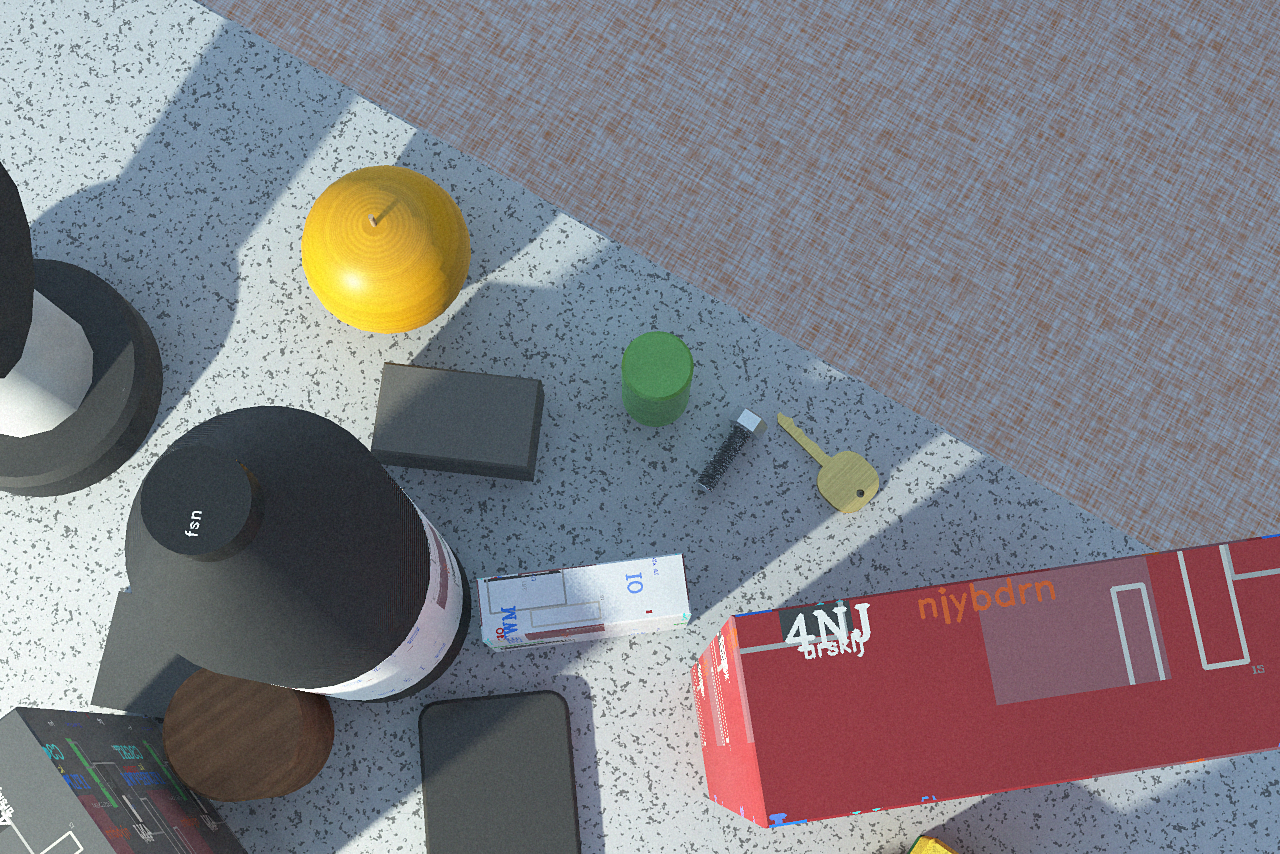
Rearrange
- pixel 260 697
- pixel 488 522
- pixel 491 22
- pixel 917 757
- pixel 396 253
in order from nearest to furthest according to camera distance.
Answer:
pixel 917 757 → pixel 260 697 → pixel 396 253 → pixel 488 522 → pixel 491 22

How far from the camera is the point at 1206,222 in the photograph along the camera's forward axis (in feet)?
5.226

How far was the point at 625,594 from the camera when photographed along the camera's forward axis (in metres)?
0.651

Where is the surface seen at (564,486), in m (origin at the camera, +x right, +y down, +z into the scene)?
(-0.036, 0.028, 0.734)

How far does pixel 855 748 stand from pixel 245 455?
19.4 cm

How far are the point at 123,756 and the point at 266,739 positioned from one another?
0.057 metres

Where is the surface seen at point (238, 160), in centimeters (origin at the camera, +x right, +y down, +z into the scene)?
(-19.9, -13.2, 76.7)

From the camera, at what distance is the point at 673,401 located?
69.4 cm

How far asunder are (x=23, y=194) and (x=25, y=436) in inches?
5.36

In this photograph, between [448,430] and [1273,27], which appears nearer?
[448,430]

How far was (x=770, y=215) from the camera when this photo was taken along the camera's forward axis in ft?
5.218

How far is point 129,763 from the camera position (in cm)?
62.9

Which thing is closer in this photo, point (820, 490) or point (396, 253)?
point (396, 253)

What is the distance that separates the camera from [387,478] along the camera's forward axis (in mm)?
500

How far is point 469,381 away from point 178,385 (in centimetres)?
14.7

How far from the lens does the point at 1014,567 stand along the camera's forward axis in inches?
28.66

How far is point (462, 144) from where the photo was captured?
1604mm
